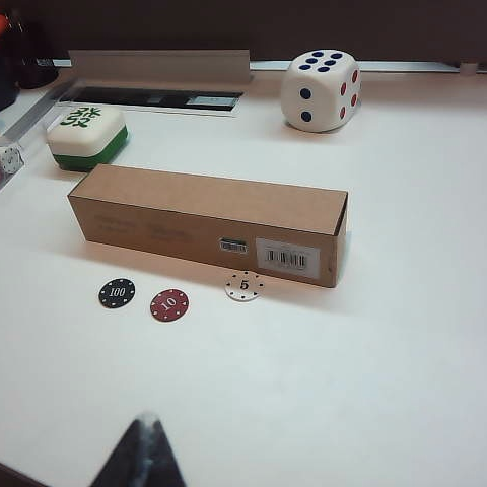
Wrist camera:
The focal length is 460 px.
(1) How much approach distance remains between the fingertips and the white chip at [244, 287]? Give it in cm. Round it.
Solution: Approx. 30 cm.
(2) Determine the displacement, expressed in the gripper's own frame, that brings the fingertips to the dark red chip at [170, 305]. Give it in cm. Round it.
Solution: Left: 2 cm, then down: 21 cm, then forward: 29 cm.
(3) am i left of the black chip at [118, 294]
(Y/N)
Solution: N.
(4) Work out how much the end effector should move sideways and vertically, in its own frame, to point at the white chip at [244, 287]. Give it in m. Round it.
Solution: Right: 0.06 m, then down: 0.19 m.
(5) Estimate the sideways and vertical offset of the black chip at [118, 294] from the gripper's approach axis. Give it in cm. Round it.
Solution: Left: 7 cm, then down: 22 cm.
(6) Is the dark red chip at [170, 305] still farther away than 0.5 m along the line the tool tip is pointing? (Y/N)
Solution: N.
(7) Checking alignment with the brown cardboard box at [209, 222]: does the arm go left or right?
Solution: Right.
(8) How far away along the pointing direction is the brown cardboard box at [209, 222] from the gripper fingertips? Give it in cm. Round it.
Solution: Approx. 33 cm.
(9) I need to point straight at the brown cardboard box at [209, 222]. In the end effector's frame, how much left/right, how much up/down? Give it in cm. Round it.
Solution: Right: 2 cm, then down: 14 cm.
